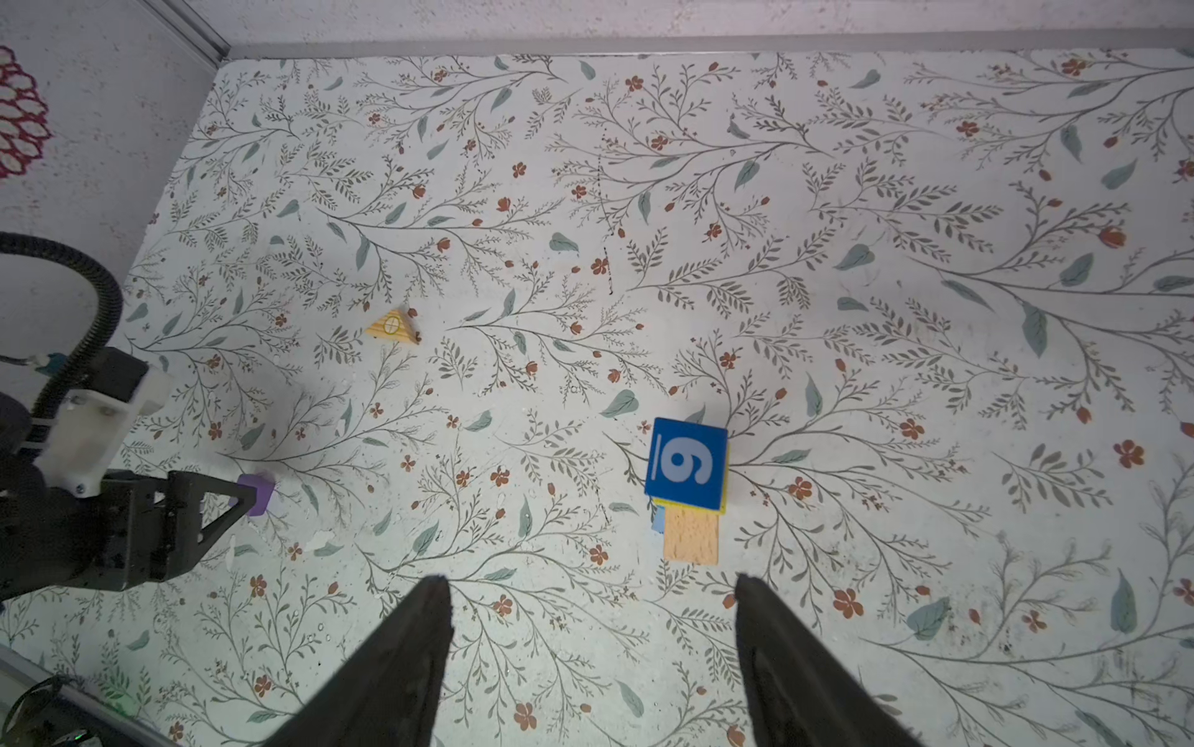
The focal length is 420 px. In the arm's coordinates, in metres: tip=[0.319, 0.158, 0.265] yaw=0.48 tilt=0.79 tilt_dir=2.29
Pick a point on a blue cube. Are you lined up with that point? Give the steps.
Blue cube: pixel (690, 449)
Going straight down, the gripper lands at: (661, 529)
Error right in the picture ≈ 0.025 m
Error up in the picture ≈ 0.038 m
Picture right, in the arm's axes = (cos(yaw), sin(yaw)) = (cos(0.48), sin(0.48)) = (0.887, 0.462)
Picture up, in the arm's axes = (-sin(yaw), cos(yaw)) = (-0.462, 0.887)
Move = error right × picture right + error up × picture up = 0.025 × (0.887, 0.462) + 0.038 × (-0.462, 0.887) = (0.005, 0.045) m
Goal = tip + move = (0.319, 0.158) + (0.005, 0.045) = (0.324, 0.203) m
Length of the move = √(0.005² + 0.045²) = 0.045 m
Lined up (within 0.02 m)? 0.045 ≥ 0.02, so no
